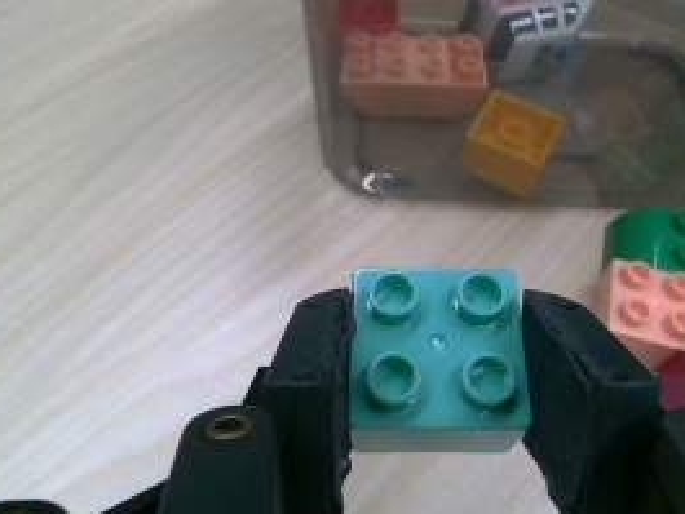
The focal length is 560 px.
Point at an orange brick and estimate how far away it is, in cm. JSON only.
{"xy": [414, 76], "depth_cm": 17.9}
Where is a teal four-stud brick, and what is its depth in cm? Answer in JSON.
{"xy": [438, 357], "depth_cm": 10.1}
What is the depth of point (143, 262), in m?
0.214
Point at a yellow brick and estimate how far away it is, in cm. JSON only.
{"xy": [513, 140], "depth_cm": 20.2}
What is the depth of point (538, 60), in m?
0.171
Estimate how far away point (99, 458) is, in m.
0.176
